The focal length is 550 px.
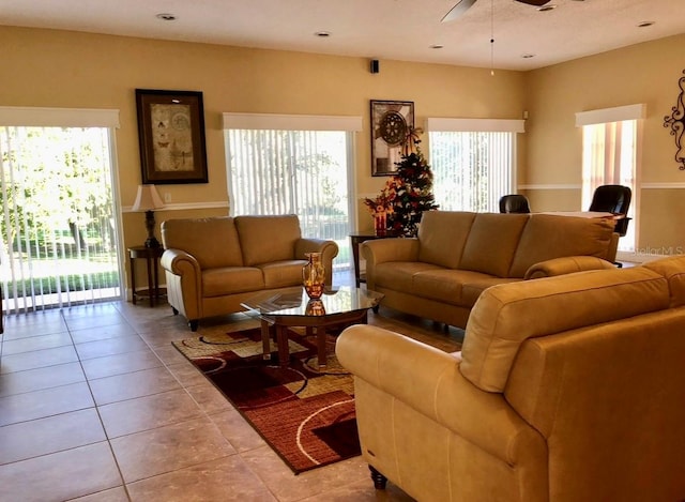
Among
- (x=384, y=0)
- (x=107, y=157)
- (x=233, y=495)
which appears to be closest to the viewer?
(x=233, y=495)

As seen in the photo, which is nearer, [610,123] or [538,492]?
[538,492]

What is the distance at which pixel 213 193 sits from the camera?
6.52m

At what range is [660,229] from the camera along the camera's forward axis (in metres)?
7.10

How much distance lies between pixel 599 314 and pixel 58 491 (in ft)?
7.28

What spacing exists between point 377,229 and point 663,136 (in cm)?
385

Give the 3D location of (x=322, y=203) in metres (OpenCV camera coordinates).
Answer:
(-0.26, -0.62, 7.26)

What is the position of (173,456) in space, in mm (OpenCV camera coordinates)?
(-784, 955, 2568)

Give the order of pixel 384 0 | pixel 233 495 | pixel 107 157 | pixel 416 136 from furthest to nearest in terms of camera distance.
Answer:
1. pixel 416 136
2. pixel 107 157
3. pixel 384 0
4. pixel 233 495

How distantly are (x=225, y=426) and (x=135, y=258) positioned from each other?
11.8 feet

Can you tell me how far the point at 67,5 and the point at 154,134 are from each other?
5.10ft

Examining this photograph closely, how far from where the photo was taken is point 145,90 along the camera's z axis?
6012 mm

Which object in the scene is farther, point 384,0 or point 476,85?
point 476,85

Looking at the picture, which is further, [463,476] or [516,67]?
[516,67]

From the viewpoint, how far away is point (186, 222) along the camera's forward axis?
5.32m

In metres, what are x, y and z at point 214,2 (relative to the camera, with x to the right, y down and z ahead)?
(-1.14, -2.21, 4.91)

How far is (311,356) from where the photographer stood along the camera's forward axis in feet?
13.0

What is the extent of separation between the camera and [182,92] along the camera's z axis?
6.20 metres

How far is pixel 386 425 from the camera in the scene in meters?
2.04

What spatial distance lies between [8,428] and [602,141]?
7.68 meters

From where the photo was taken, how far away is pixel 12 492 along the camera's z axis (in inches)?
90.7

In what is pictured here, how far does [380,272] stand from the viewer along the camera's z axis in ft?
16.3

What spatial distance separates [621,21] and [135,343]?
5.97 metres
